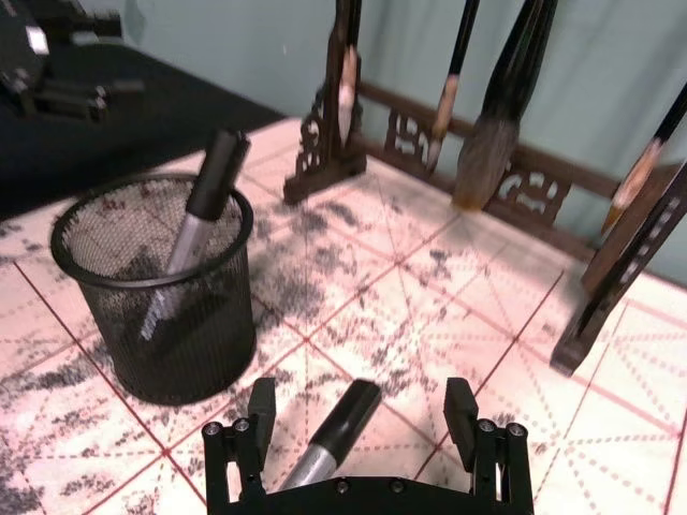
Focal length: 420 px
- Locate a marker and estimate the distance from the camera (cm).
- x=327, y=444, 21 cm
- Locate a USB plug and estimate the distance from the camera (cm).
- The camera can't see the USB plug from here.
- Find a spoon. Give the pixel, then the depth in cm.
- I can't tell, because I don't see any spoon.
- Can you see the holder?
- yes
